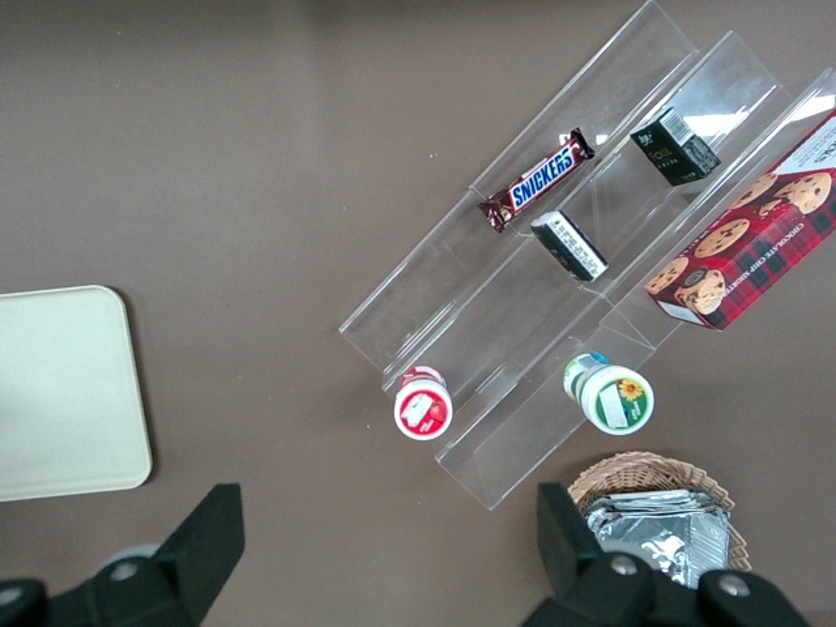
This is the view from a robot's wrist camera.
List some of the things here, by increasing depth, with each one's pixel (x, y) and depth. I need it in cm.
- white bottle: [617, 400], 37.5 cm
- white bottle: [423, 408], 42.7 cm
- small black box: [668, 140], 44.8 cm
- chocolate bar: [503, 205], 52.5 cm
- clear plastic organizer tray: [494, 314], 61.8 cm
- wicker basket: [636, 472], 62.1 cm

